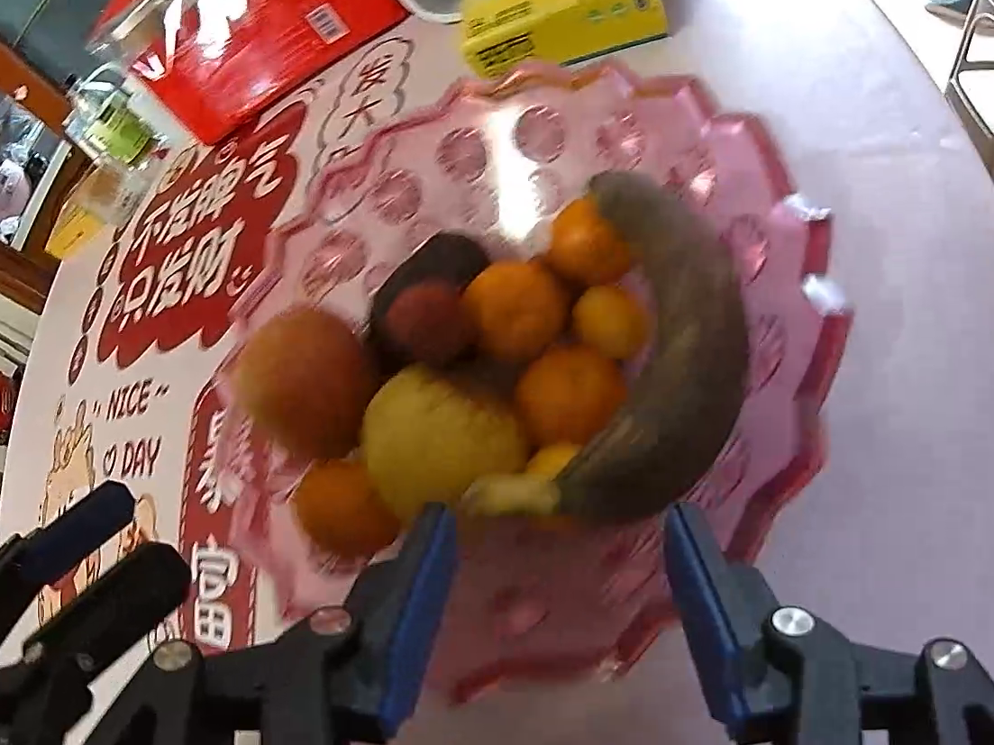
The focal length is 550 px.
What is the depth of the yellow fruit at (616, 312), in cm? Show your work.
Physical size: about 2.7 cm
Endpoints: (595, 348), (629, 292)
Size in the image = sqrt((629 - 595)^2 + (348 - 292)^2) = 66 px
Depth = focal length * physical size / size in the image = 550 * 2.7 / 66 = 22.5 cm
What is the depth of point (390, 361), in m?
0.222
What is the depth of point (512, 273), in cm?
21.5
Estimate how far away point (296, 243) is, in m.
0.265
